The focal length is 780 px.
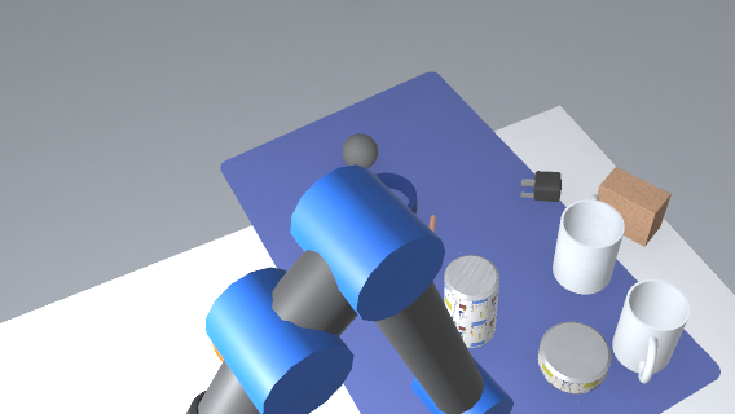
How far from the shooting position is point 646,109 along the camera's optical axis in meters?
2.493

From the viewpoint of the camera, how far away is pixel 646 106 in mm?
2500

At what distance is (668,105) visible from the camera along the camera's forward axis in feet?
8.190

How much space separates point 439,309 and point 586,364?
452mm

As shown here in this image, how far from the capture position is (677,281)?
107.0 cm

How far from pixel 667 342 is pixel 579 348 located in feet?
0.337

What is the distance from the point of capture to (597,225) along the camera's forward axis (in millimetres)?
1065

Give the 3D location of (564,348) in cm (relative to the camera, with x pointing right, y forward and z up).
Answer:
(24.3, 98.2, -17.4)

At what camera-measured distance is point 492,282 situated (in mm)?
946

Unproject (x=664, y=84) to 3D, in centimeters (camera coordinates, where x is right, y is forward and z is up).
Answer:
(95.8, 255.5, 39.6)

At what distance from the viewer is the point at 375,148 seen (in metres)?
1.212

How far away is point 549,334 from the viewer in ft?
3.266

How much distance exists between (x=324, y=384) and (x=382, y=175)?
0.710m

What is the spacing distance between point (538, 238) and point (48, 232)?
1737 mm

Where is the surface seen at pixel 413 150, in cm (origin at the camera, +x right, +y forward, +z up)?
(7.3, 125.6, 9.0)

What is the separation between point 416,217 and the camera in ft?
1.602
